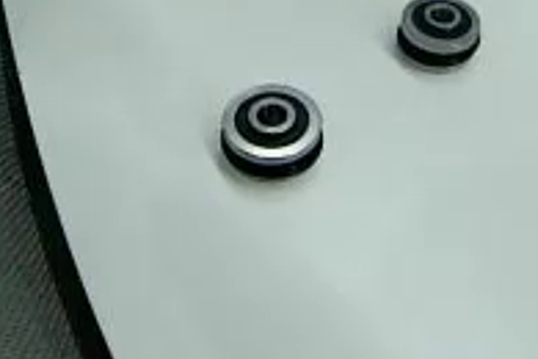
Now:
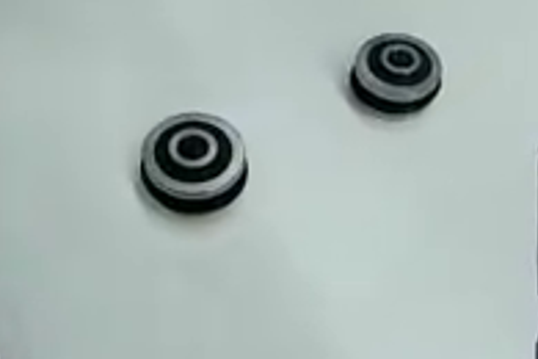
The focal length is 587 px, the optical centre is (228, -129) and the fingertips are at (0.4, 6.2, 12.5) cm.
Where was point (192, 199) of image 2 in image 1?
[276, 164]
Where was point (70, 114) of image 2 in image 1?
[134, 101]
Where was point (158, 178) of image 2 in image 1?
[241, 147]
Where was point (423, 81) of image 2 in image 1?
[465, 34]
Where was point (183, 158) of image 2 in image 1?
[263, 126]
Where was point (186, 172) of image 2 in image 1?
[267, 139]
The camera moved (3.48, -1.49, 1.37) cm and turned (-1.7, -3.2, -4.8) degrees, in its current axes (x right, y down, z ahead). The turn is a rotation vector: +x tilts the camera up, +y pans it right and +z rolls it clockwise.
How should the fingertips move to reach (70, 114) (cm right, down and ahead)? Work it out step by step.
Same point in image 1: (134, 101)
Lens distortion: too large to triangulate
Depth ~ 24.9 cm
Right of the camera ~ -7.3 cm
Down from the camera ~ 11.3 cm
From the fingertips = (right, down, depth) - fingertips = (-7.3, 11.3, 24.9) - (0.4, 6.2, 12.5) = (-7.7, 5.1, 12.4) cm
Would closing now pinch that exact spot? no
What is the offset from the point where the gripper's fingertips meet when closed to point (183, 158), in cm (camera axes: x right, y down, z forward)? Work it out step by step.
Same point in image 1: (263, 126)
Lens distortion: noticeable, but triangulation still works here
Without the rotation = (263, 126) rotated by (1.7, 3.2, 4.8) degrees = (275, 110)
Disparity in x = 275 - 183 = 92 px
Pixels from centre = 275 - 228 = 47 px
Depth = (focal length * move right - pixels from centre * move ahead) / disparity = (587 * 3.48 - 47 * 1.37) / 92 = (2042.76 - 64.39) / 92 = 1978.37 / 92 = 21.5 cm
Right of the camera ~ -1.8 cm
Down from the camera ~ 11.5 cm
From the fingertips = (right, down, depth) - fingertips = (-1.8, 11.5, 21.5) - (0.4, 6.2, 12.5) = (-2.2, 5.3, 9.0) cm
Would closing now pinch that exact spot? no
